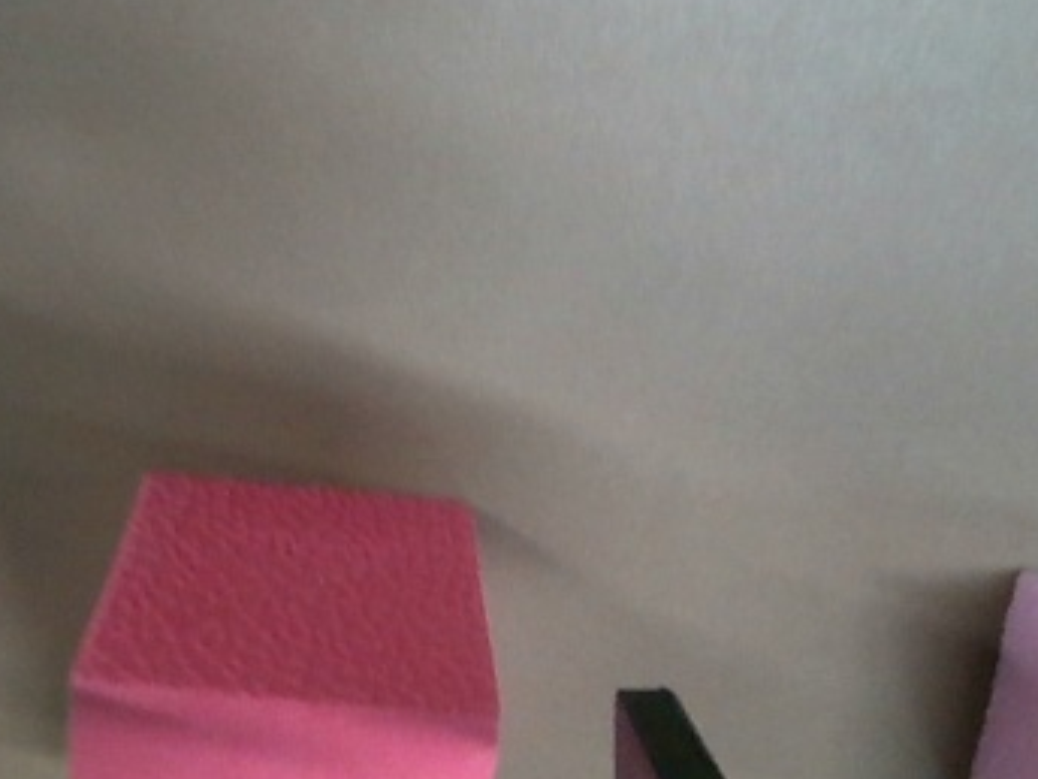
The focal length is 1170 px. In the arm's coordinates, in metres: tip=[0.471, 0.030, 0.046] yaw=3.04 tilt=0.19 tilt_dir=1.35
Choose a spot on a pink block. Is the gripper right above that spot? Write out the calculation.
Pink block: at (288, 686)
Where the gripper would land: (274, 707)
Offset right in the picture ≈ 0.002 m
Offset up in the picture ≈ 0.007 m
Picture right, in the arm's axes = (cos(yaw), sin(yaw)) = (cos(3.04), sin(3.04)) = (-0.995, 0.101)
Picture up, in the arm's axes = (-sin(yaw), cos(yaw)) = (-0.101, -0.995)
Move = offset right × picture right + offset up × picture up = 0.002 × (-0.995, 0.101) + 0.007 × (-0.101, -0.995) = (-0.003, -0.007) m
New position = tip + move = (0.471, 0.030) + (-0.003, -0.007) = (0.468, 0.023) m
Length of the move = √((-0.003)² + (-0.007)²) = 0.008 m
Lined up (within 0.02 m)? 0.008 < 0.02, so yes
